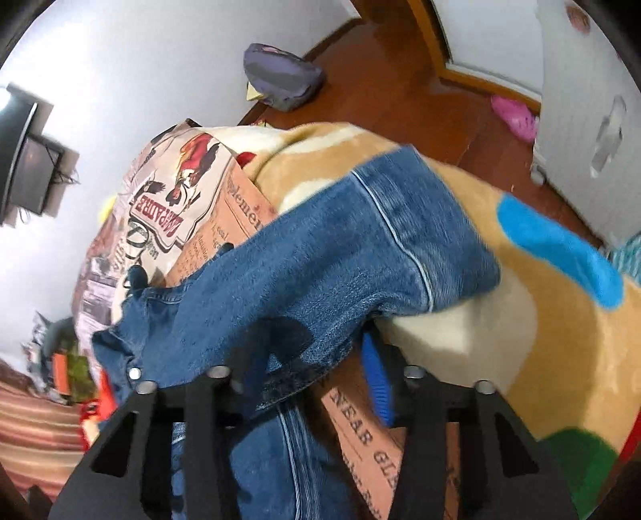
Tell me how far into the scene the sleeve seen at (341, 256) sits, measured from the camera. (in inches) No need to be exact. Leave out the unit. 5
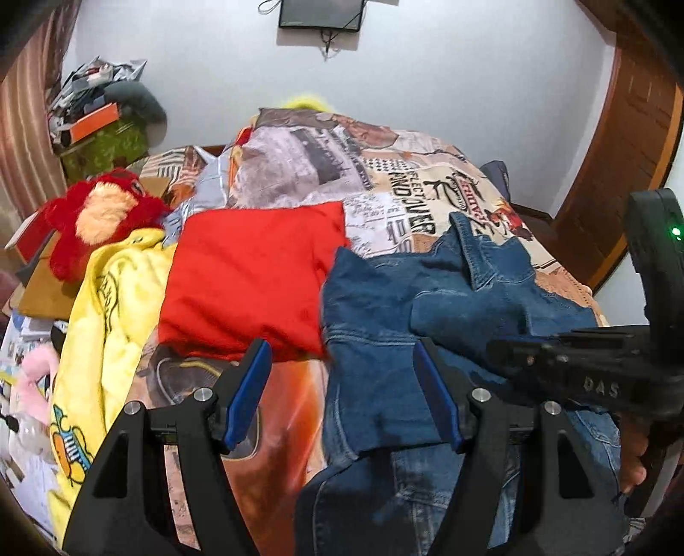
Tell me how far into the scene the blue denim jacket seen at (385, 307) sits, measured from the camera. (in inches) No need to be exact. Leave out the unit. 10
